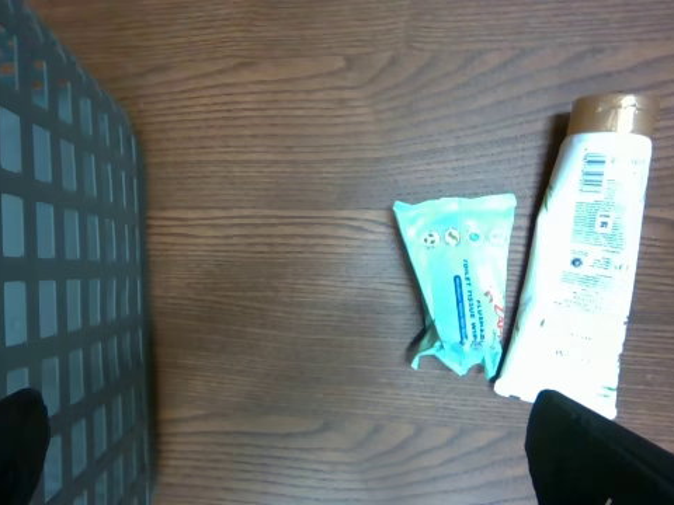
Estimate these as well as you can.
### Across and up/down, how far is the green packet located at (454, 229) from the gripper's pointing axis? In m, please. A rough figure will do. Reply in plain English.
The gripper should go 0.12m to the right and 0.05m down.

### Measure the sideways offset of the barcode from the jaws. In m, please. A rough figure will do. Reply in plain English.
0.20m to the right, roughly.

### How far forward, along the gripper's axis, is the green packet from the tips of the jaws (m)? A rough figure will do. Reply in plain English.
The green packet: 0.23m.

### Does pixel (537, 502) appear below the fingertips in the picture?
Yes.

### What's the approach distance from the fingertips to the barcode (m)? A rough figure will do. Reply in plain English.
It's 0.22m.

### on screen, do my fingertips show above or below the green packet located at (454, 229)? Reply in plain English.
The fingertips appear below the green packet located at (454, 229) in the picture.

